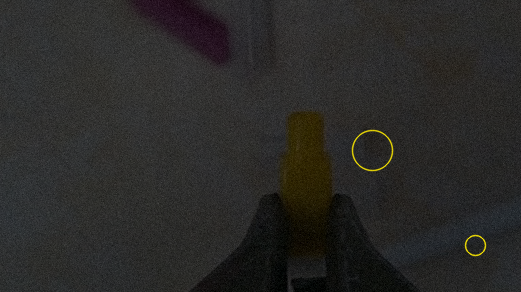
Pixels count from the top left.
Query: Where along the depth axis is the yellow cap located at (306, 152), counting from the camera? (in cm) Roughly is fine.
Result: 14 cm
